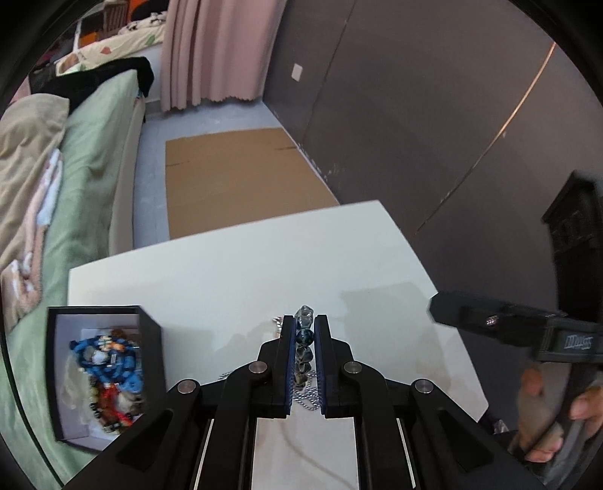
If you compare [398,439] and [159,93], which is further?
[159,93]

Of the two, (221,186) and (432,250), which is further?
(221,186)

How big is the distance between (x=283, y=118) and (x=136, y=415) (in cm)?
144.2

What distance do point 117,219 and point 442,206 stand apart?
84.2 centimetres

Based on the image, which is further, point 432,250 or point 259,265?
point 432,250

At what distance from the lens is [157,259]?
21.0cm

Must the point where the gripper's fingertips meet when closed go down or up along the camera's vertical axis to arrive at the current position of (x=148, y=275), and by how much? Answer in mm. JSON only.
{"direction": "up", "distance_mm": 21}

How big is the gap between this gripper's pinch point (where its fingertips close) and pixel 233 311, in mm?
102

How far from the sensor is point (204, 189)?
33.00 inches

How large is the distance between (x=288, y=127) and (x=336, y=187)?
539 millimetres

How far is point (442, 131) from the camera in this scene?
470 mm

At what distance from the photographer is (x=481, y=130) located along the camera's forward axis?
369 millimetres

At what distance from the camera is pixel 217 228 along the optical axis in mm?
766

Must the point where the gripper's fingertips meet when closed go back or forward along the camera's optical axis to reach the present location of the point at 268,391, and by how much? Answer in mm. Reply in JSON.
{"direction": "back", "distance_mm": 62}

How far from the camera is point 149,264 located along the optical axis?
8.07 inches

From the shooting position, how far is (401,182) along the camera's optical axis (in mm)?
660

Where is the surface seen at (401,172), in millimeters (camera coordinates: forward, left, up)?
(645, -310, 281)

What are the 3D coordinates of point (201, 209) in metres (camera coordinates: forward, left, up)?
(0.787, 0.375, 0.193)

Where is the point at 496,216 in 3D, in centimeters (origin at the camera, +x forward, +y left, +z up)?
(41.1, -47.2, 11.0)

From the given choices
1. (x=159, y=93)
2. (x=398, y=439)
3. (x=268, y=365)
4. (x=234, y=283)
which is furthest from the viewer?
(x=159, y=93)

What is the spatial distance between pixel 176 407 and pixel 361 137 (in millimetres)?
888

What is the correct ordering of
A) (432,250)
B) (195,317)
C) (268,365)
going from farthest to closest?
(432,250) → (195,317) → (268,365)

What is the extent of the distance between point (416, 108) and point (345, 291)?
61.6 cm

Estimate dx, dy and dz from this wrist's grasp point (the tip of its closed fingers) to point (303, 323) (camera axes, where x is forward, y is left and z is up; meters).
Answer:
(0.006, 0.000, -0.002)

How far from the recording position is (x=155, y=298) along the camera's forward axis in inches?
7.52

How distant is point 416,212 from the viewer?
0.64 metres

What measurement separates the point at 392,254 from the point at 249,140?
1068mm
